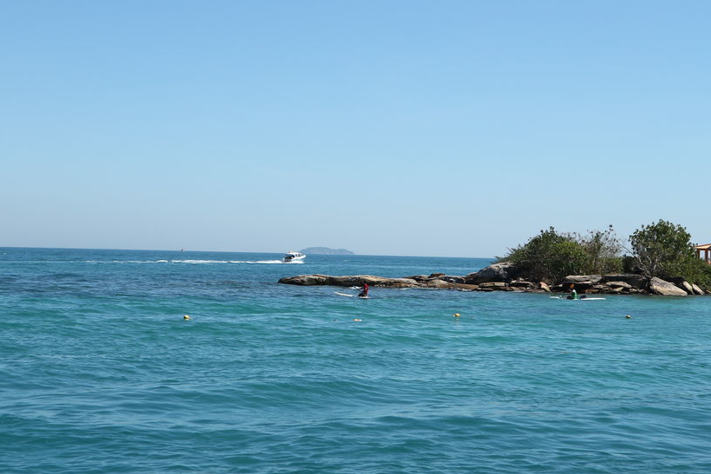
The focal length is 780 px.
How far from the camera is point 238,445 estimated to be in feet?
61.5

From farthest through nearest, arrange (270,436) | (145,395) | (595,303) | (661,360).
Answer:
(595,303), (661,360), (145,395), (270,436)

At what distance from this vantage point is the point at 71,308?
5347 centimetres

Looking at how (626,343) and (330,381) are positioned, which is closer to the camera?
(330,381)

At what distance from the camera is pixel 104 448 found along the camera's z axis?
1816 centimetres

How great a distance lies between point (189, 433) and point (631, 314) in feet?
158

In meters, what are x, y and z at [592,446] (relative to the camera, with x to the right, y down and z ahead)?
(5.77, 5.10, 19.34)

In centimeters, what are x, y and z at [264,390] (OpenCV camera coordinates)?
(-298, 498, 2561)

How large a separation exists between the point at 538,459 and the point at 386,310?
41.9 metres

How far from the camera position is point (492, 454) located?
18423 mm

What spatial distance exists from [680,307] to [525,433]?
5461 cm

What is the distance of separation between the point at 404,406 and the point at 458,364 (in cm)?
952

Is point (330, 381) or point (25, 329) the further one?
point (25, 329)

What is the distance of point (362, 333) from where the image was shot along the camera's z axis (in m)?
43.9

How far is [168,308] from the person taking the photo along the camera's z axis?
186 ft

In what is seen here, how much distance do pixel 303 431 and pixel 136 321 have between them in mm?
29215

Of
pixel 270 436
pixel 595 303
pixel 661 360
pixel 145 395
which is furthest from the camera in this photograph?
pixel 595 303

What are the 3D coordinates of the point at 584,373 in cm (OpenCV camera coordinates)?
(906, 537, 3122)

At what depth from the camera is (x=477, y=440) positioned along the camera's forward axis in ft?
64.6

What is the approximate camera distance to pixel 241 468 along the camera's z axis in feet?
55.5

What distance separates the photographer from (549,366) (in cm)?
3271

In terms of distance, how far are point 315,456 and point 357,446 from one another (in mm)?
1304

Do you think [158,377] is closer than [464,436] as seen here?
No
